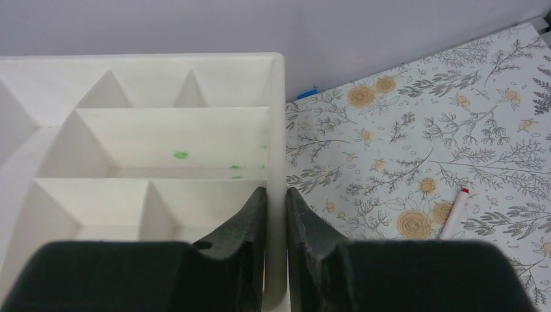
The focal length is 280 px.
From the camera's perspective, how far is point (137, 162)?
8.17 inches

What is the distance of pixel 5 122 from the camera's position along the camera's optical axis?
0.217 m

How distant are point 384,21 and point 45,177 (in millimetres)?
387

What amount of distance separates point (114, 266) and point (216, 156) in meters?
0.172

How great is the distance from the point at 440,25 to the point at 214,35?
310 millimetres

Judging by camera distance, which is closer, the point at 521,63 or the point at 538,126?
the point at 538,126

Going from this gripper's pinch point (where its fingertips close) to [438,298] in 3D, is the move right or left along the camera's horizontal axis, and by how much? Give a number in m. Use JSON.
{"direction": "right", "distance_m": 0.018}

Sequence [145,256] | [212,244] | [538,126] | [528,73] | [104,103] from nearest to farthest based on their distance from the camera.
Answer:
[145,256] < [212,244] < [104,103] < [538,126] < [528,73]

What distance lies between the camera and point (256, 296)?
8.6cm

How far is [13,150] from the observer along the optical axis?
221 millimetres

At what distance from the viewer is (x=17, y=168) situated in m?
0.213

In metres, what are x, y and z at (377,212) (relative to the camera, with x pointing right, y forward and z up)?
(0.132, 0.371, -0.071)

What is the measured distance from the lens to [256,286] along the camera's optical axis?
0.280ft

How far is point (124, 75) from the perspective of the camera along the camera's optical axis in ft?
0.690

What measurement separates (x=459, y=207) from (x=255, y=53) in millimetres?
304

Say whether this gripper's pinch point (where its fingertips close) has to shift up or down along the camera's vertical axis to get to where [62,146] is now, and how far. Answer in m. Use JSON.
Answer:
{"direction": "up", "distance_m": 0.026}

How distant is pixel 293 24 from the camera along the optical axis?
338 mm

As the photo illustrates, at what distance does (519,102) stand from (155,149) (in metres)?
0.443

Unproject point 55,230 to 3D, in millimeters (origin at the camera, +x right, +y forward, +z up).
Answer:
(-133, 166, -43)

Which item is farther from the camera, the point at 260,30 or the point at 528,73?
the point at 528,73

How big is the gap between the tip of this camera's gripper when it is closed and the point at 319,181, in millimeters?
266

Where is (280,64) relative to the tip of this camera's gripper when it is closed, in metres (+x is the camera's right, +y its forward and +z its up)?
(0.002, 0.037, 0.081)

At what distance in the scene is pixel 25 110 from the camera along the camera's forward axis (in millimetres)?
233

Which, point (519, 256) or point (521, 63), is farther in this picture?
point (521, 63)

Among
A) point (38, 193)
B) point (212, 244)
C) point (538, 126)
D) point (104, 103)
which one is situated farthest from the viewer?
point (538, 126)

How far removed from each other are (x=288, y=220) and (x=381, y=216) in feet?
0.945

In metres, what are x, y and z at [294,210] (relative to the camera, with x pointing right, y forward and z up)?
(0.006, 0.106, -0.020)
